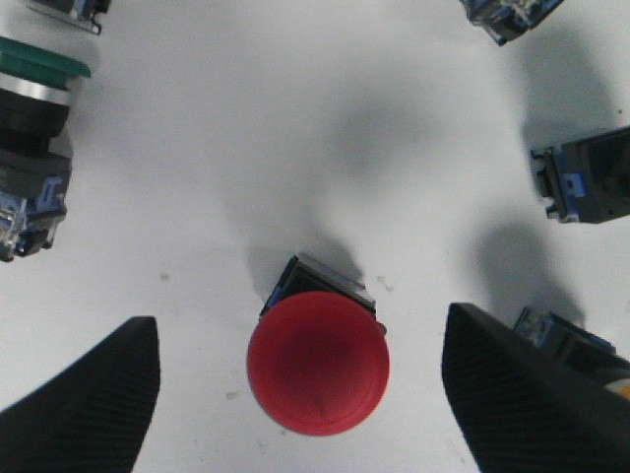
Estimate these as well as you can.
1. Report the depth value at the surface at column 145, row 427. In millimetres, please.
The surface at column 145, row 427 sits about 99 millimetres away.
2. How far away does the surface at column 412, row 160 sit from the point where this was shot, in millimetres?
Looks like 200 millimetres.
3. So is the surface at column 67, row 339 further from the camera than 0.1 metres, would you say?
yes
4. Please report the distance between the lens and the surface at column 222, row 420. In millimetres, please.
About 210 millimetres.
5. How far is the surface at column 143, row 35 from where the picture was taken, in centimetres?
The surface at column 143, row 35 sits about 20.7 centimetres away.
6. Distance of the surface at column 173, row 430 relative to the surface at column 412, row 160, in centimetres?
The distance is about 15.5 centimetres.
